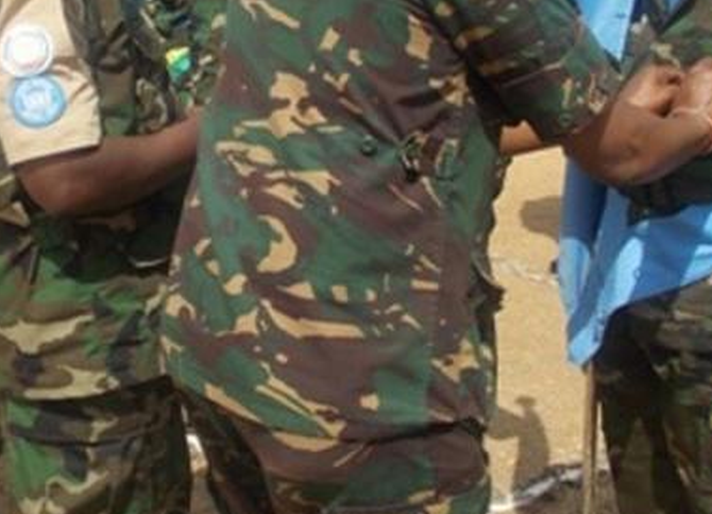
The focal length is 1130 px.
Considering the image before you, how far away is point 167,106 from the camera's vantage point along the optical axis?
2306 mm

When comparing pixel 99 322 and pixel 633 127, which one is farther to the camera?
pixel 99 322

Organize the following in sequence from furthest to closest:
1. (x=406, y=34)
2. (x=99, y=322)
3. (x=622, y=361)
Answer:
(x=622, y=361) → (x=99, y=322) → (x=406, y=34)

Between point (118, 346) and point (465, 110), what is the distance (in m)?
0.97

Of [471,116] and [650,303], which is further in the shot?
[650,303]

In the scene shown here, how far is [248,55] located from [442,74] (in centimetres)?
29

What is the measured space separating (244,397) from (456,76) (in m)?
0.59

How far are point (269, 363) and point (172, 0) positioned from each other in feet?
11.6

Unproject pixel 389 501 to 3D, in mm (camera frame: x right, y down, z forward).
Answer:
(47, 369, 1782)

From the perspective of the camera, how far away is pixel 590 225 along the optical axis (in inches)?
111

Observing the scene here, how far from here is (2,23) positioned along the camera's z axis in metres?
2.01

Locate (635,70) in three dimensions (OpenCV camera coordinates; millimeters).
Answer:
(640, -434, 2706)

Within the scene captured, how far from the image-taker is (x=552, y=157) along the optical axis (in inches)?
363

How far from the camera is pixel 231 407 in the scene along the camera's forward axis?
71.2 inches

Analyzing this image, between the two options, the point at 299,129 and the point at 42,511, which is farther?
the point at 42,511

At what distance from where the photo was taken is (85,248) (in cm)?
227

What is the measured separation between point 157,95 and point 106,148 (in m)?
0.25

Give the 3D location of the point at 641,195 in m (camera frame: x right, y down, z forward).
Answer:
(0.63, -0.14, 2.67)

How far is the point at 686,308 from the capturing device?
261cm

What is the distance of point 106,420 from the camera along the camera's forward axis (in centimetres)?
236

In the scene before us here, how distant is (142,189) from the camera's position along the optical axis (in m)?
2.13

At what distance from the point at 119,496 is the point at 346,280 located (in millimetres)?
967

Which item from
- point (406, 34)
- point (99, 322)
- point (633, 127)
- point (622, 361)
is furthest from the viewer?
point (622, 361)
